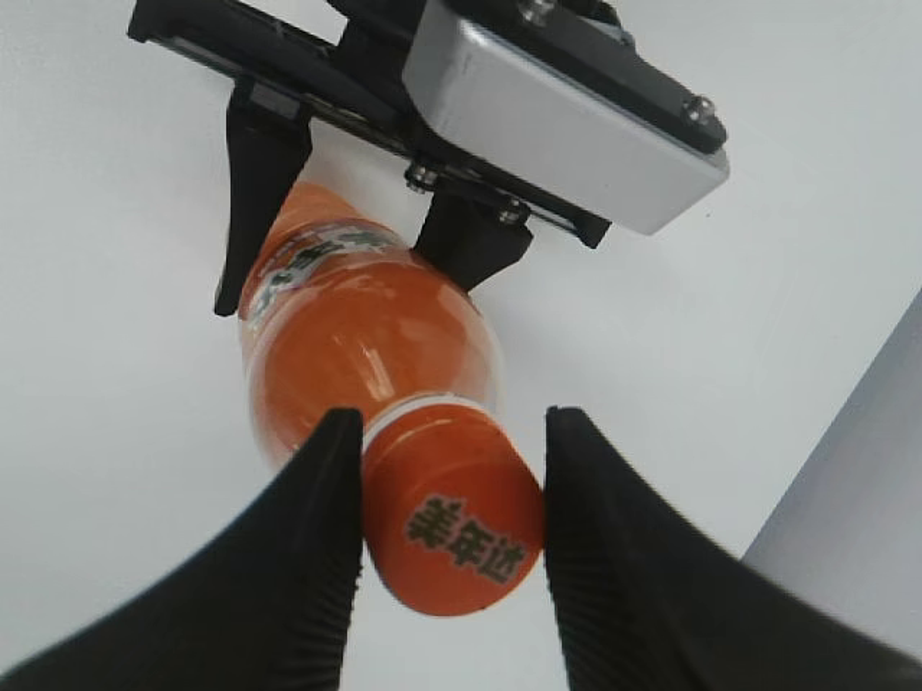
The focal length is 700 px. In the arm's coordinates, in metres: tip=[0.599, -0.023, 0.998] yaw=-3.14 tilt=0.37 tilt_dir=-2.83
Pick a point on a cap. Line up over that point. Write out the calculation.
Cap: pixel (454, 527)
Where the gripper would land: (457, 467)
Offset right in the image ≈ -0.006 m
Offset up in the image ≈ 0.001 m
Image right, in the arm's axes = (cos(yaw), sin(yaw)) = (cos(-3.14), sin(-3.14)) = (-1.000, -0.002)
Image up, in the arm's axes = (-sin(yaw), cos(yaw)) = (0.002, -1.000)
Move = offset right * image right + offset up * image up = -0.006 * (-1.000, -0.002) + 0.001 * (0.002, -1.000) = (0.006, -0.001) m
Goal = tip + move = (0.599, -0.023) + (0.006, -0.001) = (0.605, -0.024) m
Distance to move = sqrt(0.006^2 + (-0.001)^2) = 0.006 m
Already lined up (within 0.02 m)? 0.006 < 0.02, so yes
